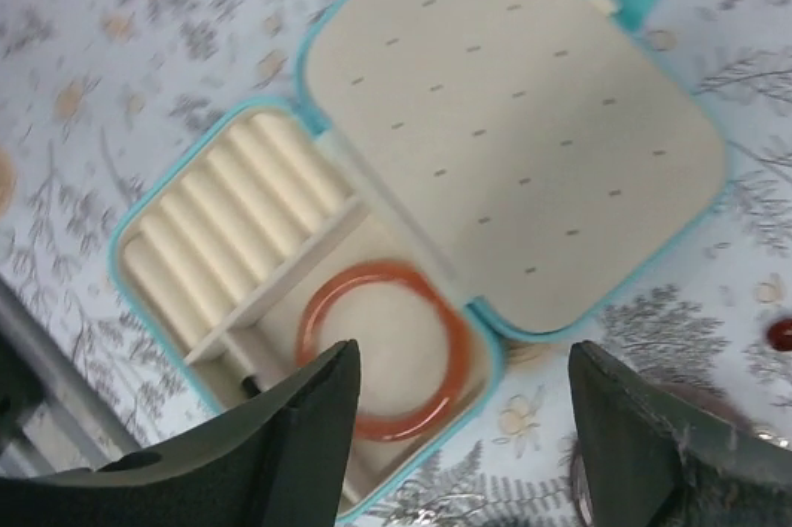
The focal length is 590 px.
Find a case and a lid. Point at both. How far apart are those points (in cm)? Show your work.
Case: at (481, 131), depth ≈ 21.9 cm
Lid: at (530, 149), depth ≈ 21.5 cm
Gap across the image ≈ 2.0 cm
Depth gap = 21.9 - 21.5 = 0.4 cm
Distance = √(gap across the image² + depth gap²) = √(2.0² + 0.4²) = 2.0 cm
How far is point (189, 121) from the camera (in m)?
0.278
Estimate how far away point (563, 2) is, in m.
0.211
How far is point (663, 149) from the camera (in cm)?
20.5
